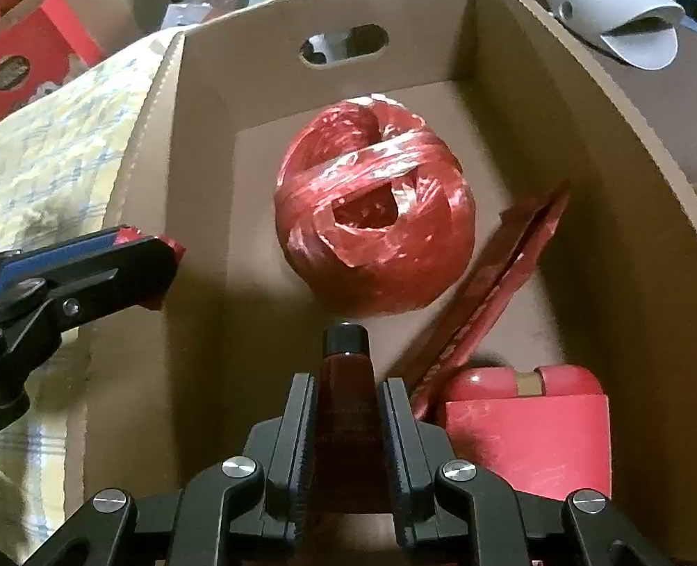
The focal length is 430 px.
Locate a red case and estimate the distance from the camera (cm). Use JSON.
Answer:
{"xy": [525, 426], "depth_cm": 12.5}

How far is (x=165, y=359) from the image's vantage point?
0.610 feet

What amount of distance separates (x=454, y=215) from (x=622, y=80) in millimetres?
471

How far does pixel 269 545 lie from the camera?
0.218 ft

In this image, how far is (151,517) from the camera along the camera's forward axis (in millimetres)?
68

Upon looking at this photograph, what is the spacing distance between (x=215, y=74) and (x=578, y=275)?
0.30 meters

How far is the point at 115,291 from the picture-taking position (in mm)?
108

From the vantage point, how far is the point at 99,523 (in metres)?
0.06

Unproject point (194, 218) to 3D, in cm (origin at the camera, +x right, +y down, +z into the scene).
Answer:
(-9.3, -3.9, 24.5)

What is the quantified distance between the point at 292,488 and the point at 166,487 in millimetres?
118

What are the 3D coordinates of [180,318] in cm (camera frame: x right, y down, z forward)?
(-8.6, 1.8, 20.8)

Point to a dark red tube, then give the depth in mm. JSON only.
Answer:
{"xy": [347, 412], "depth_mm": 115}

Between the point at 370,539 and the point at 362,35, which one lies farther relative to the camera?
the point at 362,35

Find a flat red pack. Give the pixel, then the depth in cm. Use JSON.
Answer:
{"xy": [504, 273], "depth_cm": 18.9}

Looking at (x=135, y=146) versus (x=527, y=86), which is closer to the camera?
(x=135, y=146)

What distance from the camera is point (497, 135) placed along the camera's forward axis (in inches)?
11.40

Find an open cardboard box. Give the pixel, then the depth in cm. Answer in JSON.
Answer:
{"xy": [566, 107], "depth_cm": 18.9}

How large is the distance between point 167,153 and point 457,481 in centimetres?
22.6

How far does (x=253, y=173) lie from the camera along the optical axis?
322 mm

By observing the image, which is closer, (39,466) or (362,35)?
(39,466)

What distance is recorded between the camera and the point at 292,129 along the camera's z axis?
0.34 metres
